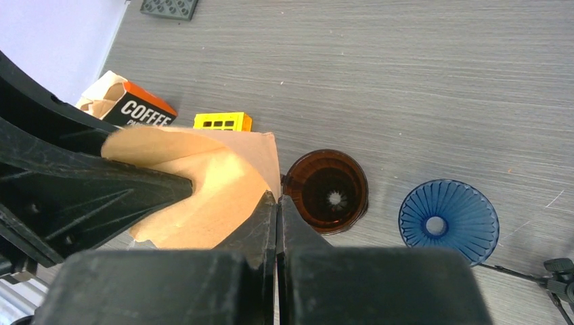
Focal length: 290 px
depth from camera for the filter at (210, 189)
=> That's 7.3 inches.
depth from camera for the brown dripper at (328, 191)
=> That's 17.1 inches.
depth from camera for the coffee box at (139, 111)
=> That's 19.6 inches.
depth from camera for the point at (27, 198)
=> That's 5.5 inches.
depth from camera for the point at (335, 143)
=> That's 17.8 inches.
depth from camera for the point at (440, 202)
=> That's 13.8 inches.
